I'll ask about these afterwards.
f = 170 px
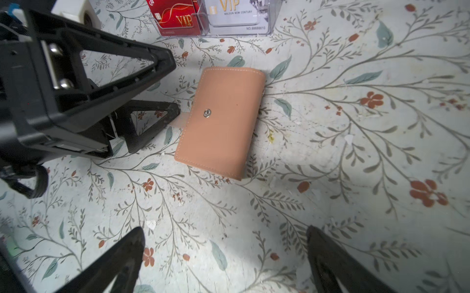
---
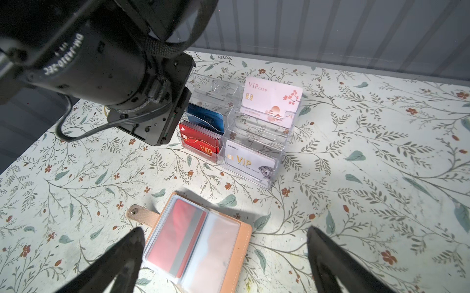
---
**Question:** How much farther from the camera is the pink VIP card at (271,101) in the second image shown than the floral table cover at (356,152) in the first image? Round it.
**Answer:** 4 in

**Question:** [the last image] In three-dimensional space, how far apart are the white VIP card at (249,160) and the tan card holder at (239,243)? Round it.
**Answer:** Approximately 4 in

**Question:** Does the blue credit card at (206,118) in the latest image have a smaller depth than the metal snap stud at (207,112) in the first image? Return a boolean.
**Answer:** False

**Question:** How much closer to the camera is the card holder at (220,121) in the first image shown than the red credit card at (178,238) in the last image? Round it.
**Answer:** 3 in

